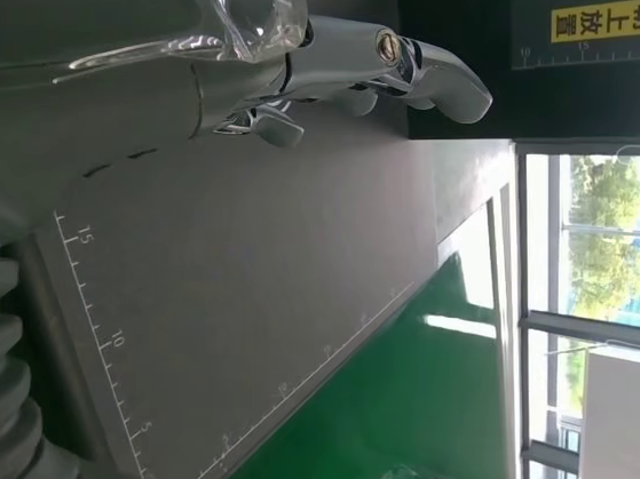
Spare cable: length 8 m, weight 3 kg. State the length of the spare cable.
8 m

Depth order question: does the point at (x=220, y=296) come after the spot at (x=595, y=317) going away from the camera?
no

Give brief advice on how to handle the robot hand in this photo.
Gently, without forcing its fingers.

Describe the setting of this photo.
It is an indoor space with large windows looking out on trees.

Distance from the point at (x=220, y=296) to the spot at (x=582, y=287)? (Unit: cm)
152.7 centimeters

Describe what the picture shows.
A sideways wrist-camera view shows a metallic robot hand over a grey surface with ruler markings, with a green area beside it and bright windows in the background.

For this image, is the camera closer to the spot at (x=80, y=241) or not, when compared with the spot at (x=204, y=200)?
yes

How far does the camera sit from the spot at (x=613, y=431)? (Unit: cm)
143.3 centimeters

